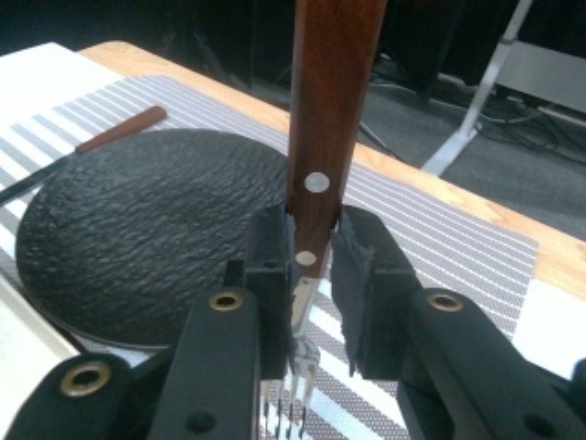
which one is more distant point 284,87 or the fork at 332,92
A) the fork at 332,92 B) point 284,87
B
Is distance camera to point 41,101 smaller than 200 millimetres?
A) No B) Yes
A
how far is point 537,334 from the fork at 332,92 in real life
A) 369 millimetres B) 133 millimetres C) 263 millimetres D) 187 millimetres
C
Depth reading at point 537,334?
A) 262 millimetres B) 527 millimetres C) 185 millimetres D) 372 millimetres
A
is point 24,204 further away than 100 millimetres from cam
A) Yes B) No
A
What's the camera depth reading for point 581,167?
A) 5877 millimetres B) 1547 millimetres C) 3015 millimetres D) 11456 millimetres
B
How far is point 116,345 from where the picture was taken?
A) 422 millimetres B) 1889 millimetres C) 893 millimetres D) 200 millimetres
D
